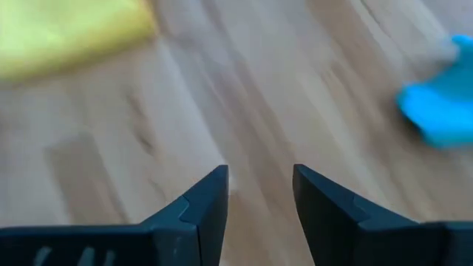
To center the yellow towel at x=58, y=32 on the gripper's axis, what sideways and vertical motion is required?
A) right by 159 mm and down by 65 mm
B) right by 159 mm and up by 65 mm
C) left by 159 mm and down by 65 mm
D) left by 159 mm and up by 65 mm

D)

Is the yellow towel still farther away than 200 mm along the line the tool tip is pointing?
A) No
B) Yes

A)

